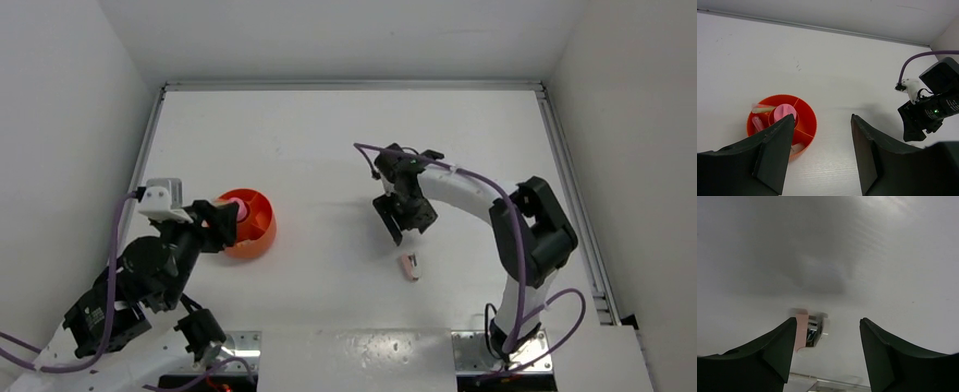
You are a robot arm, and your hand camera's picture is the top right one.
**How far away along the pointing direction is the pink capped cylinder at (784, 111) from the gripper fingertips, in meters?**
Approximately 0.087 meters

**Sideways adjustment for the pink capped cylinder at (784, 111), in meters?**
Left: 0.074 meters

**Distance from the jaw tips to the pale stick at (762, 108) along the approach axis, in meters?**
Approximately 0.120 meters

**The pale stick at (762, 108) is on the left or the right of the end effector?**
Left

